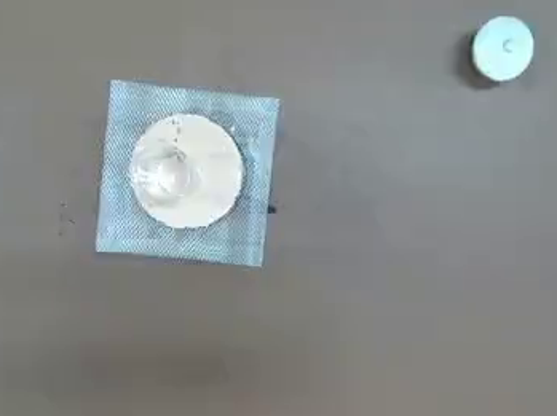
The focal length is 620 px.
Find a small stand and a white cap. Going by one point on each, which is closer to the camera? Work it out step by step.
Small stand: pixel (184, 171), depth ≈ 45.4 cm
White cap: pixel (505, 47), depth ≈ 52.2 cm
Compare the depths: 45.4 < 52.2
Closer to the camera: small stand
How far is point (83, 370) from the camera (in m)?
0.617
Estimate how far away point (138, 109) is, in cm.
45.2
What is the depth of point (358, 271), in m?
0.595
